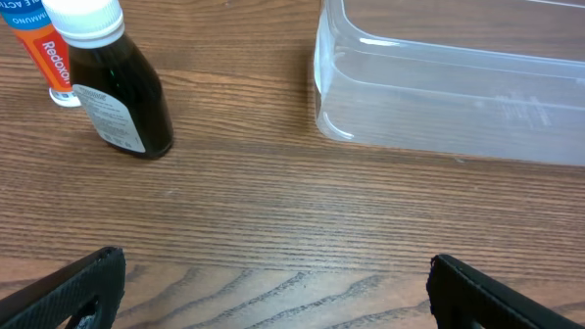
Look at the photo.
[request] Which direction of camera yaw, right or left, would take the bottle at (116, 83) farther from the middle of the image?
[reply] Right
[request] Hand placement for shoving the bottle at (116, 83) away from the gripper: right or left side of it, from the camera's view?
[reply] Right
